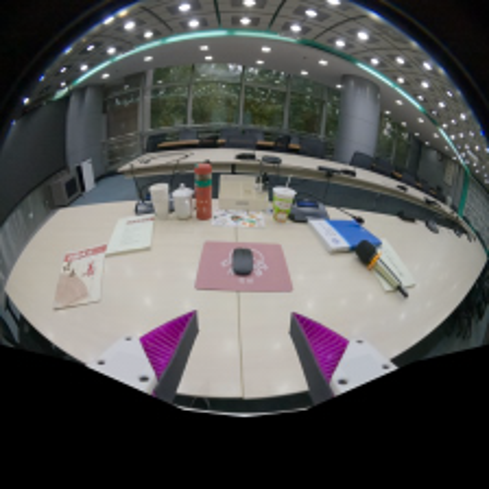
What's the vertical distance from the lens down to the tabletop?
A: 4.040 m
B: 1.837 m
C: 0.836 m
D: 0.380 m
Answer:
D
